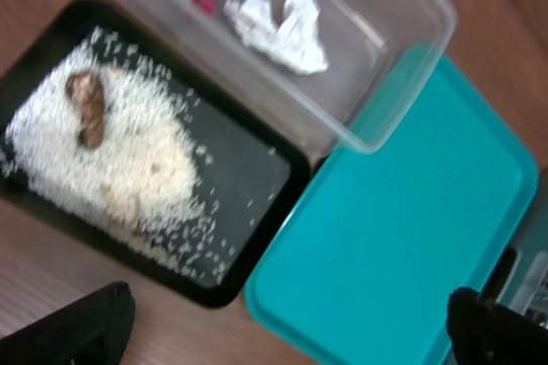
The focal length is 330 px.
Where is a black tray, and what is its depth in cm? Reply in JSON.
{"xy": [235, 136], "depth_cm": 36.2}
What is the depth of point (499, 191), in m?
0.492
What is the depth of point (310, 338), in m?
0.394
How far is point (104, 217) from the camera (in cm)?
31.9
